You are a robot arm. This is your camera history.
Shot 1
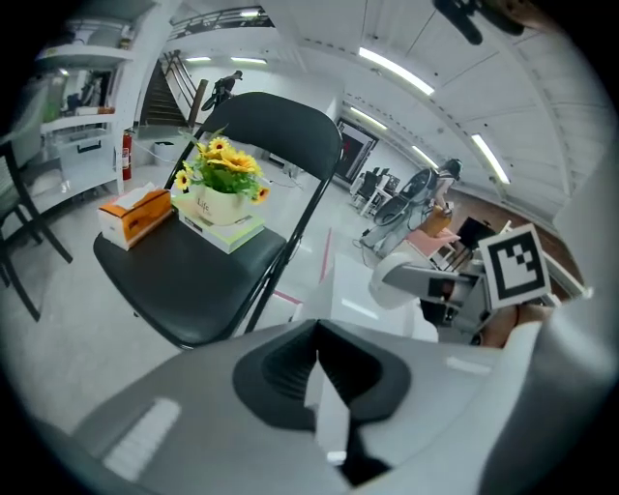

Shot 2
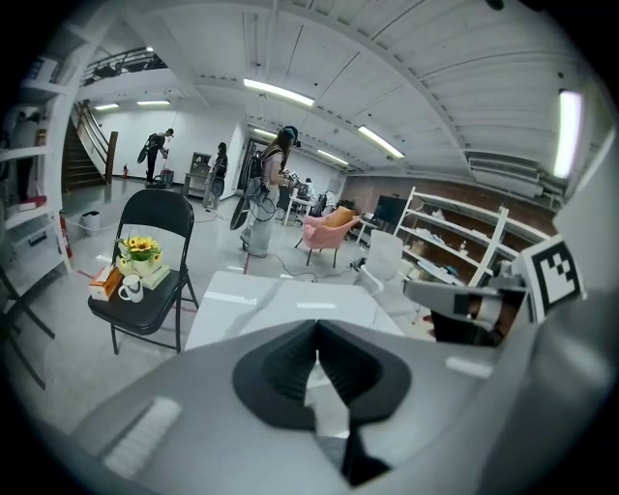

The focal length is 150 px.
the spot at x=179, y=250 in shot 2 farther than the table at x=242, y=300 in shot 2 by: 77.4 cm
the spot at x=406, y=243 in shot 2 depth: 340.9 cm
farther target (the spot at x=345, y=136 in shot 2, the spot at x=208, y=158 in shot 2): The spot at x=345, y=136 in shot 2
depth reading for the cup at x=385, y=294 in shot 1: 17.2 cm
